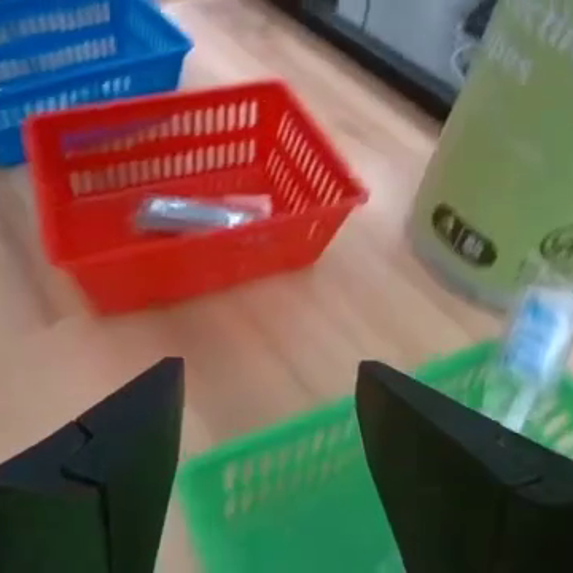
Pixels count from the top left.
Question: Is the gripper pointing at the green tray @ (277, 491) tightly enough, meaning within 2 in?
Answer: Nope

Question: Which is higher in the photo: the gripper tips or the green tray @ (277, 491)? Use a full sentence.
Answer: In the photo, the gripper tips appear higher than the green tray @ (277, 491).

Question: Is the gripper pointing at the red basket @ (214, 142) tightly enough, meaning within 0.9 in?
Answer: Nope

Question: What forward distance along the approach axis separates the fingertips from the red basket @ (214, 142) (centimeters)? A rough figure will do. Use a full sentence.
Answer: Ignoring sideways offset, the red basket @ (214, 142) is ahead of the fingertips along the tool axis by 24 cm.

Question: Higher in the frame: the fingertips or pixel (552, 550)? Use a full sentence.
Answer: In the frame, the fingertips appear higher than pixel (552, 550).

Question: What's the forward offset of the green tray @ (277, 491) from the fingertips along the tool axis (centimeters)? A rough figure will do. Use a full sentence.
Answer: The approach depth from the fingertips to the green tray @ (277, 491) is about 7 cm.

